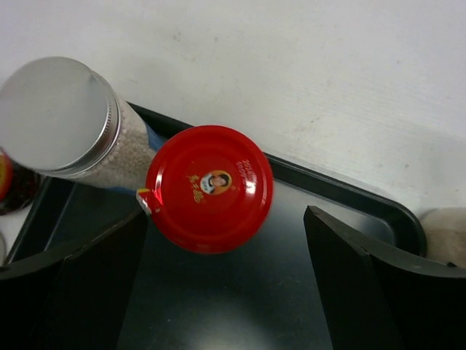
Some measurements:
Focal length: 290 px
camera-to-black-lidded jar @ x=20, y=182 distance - 0.253 m
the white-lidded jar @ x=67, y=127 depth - 0.136 m
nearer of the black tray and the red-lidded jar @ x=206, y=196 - the red-lidded jar
